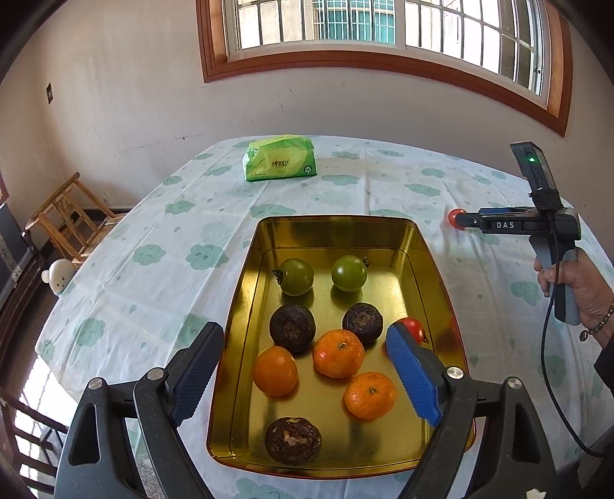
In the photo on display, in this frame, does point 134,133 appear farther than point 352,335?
Yes

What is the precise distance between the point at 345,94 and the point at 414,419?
89.4 cm

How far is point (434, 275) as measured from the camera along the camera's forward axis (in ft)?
0.646

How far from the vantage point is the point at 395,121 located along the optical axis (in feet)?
2.283

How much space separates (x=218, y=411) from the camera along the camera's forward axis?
128 millimetres

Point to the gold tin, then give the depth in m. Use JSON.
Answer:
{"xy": [246, 292], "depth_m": 0.204}

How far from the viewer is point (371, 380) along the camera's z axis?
151 mm

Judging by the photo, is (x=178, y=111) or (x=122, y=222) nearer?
(x=122, y=222)

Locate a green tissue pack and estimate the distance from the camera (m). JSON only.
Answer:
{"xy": [280, 163], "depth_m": 0.406}

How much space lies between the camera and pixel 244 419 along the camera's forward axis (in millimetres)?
155

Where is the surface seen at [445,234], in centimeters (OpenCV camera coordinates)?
(20.5, -3.9, 30.2)

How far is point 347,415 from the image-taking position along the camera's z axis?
0.516ft

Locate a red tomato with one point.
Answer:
[413,328]

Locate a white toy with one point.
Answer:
(60, 275)

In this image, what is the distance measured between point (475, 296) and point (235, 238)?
31.6 cm

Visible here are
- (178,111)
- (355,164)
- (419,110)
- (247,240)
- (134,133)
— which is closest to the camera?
(247,240)

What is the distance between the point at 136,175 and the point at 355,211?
1.469 m

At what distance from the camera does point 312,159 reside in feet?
1.330

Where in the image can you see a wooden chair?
(65, 219)

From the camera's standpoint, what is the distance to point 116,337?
20.2 centimetres

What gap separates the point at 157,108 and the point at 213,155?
2.352ft

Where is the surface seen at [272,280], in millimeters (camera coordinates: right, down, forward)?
(-36, 21, 257)
